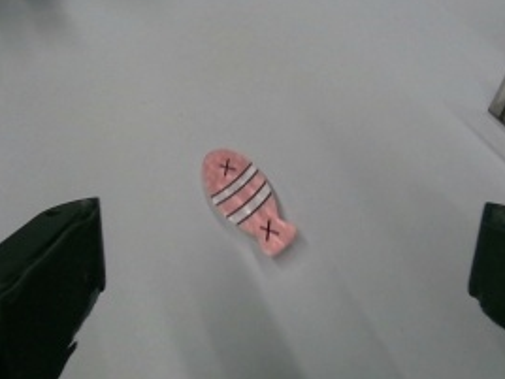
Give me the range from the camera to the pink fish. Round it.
Approximately 7 inches.
